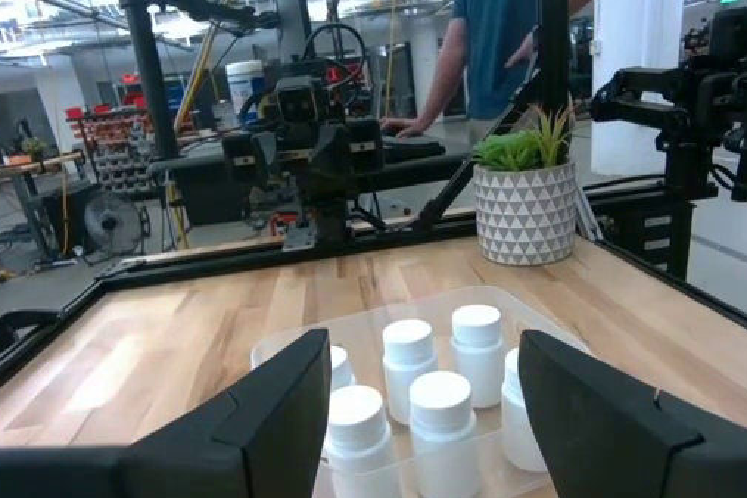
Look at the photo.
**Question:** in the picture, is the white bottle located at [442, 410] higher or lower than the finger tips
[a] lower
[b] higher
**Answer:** a

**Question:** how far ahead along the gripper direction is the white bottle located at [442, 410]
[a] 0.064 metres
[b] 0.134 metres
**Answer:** b

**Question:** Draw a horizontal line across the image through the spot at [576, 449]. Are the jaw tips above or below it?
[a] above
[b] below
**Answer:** a

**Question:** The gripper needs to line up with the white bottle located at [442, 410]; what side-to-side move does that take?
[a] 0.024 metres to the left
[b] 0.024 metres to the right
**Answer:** b

